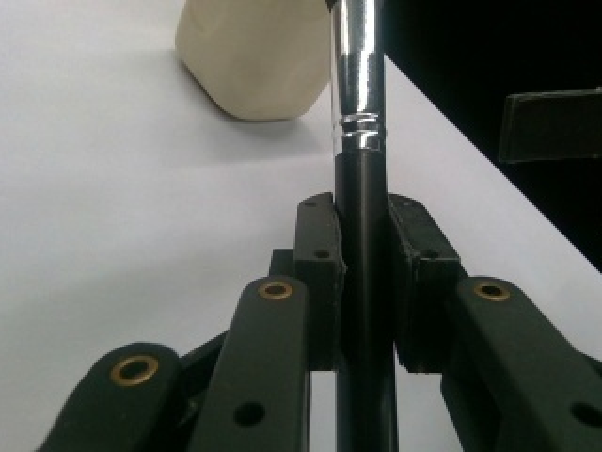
closest to lens, the surface at x=305, y=283 or the surface at x=164, y=181 = The surface at x=305, y=283
the surface at x=369, y=161 z-depth = 8.0 cm
farther one between the surface at x=234, y=91 and the surface at x=17, y=129 = The surface at x=234, y=91
far object the surface at x=55, y=149 vs the surface at x=149, y=319 = The surface at x=55, y=149
